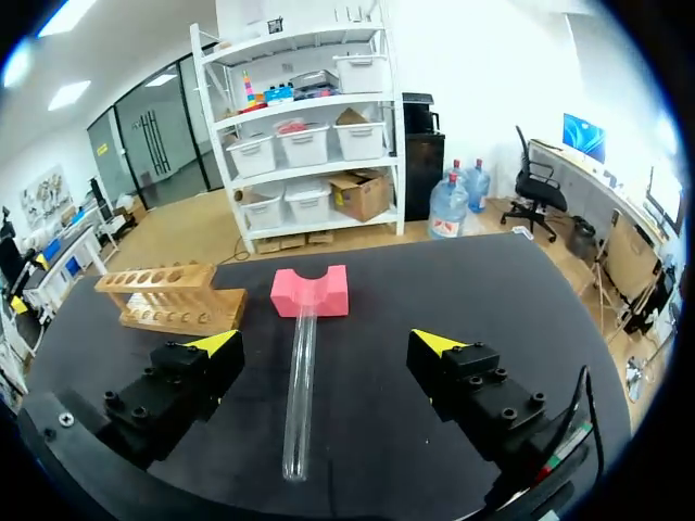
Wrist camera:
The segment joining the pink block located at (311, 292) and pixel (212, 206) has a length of 2.9 m.
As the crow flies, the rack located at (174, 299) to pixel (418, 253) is 0.4 m.
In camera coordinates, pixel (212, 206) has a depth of 2.6 m.
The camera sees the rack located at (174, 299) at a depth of 0.3 m.
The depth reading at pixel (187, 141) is 2.7 m.
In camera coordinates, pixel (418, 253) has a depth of 0.3 m.
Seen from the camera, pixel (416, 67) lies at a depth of 1.3 m.
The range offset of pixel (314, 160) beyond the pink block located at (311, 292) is 1.1 m.
